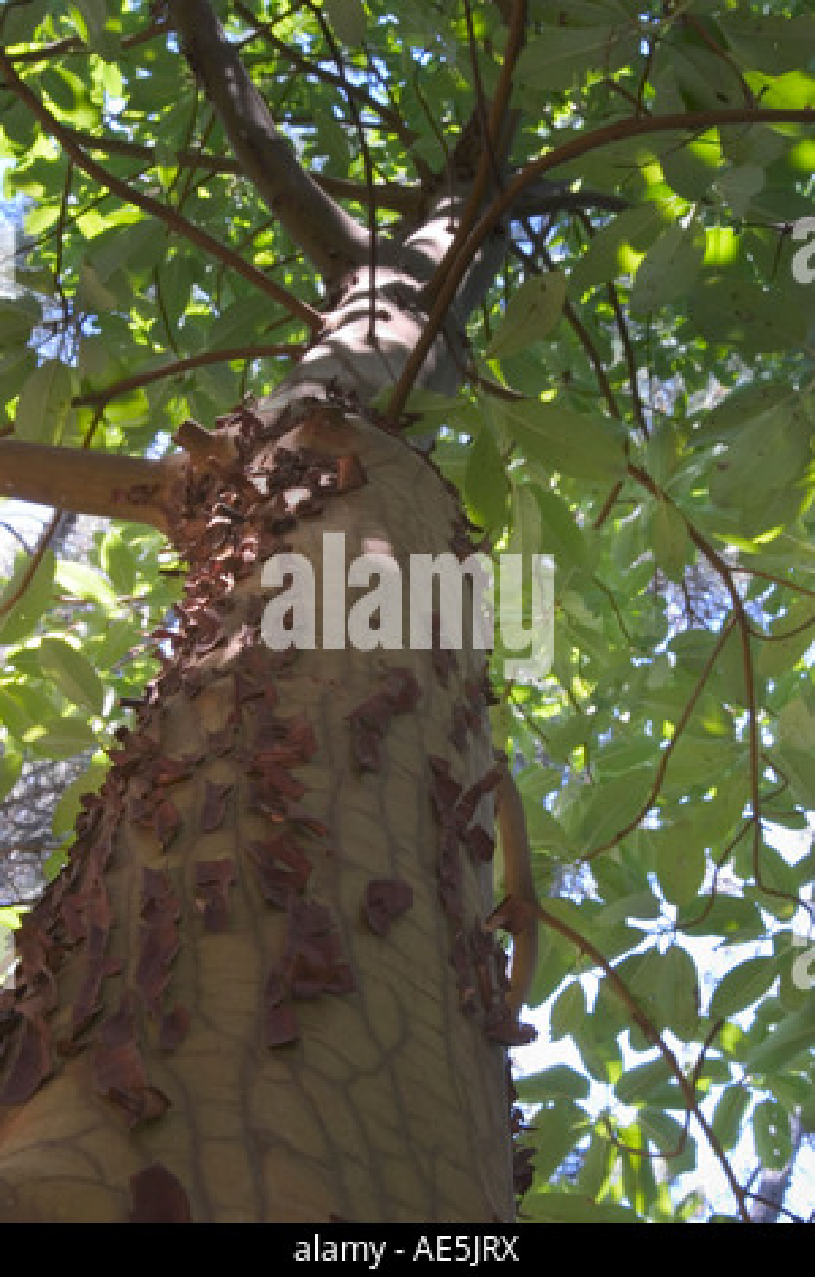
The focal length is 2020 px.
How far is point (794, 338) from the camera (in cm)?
155.7
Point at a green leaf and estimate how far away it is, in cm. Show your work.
Position in the image: (566, 438)
Edge pixels: (503, 414), (623, 463)
Size in the image = √((623 - 503)² + (463 - 414)²) = 130 px
Real size ≈ 9.3 cm
Distance = focal length · real size / size in the image = 2020 · 9.3 / 130 = 144.5 cm
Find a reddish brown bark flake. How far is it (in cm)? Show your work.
Position in the image: (156, 936)
Edge pixels: (153, 1009), (161, 870)
Size in the image = √((161 - 153)² + (1009 - 870)²) = 139 px
Real size ≈ 7.2 cm
Distance = focal length · real size / size in the image = 2020 · 7.2 / 139 = 104.6 cm
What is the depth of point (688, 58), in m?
1.43
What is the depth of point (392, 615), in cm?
129.2
